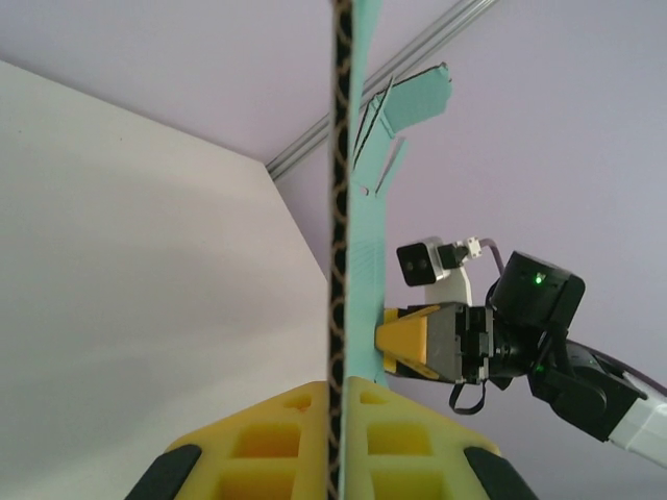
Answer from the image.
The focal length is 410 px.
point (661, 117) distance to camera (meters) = 0.688
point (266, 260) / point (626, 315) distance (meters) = 0.655
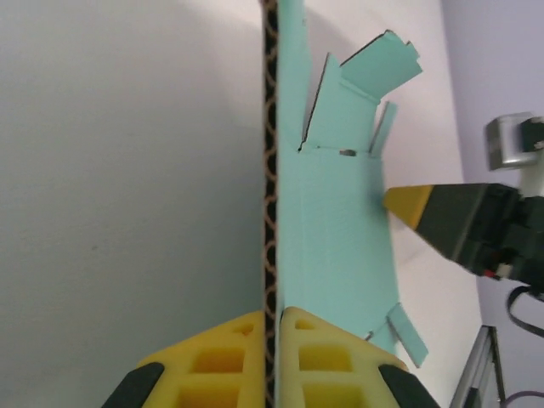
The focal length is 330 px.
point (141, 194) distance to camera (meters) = 0.129
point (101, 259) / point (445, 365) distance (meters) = 0.473
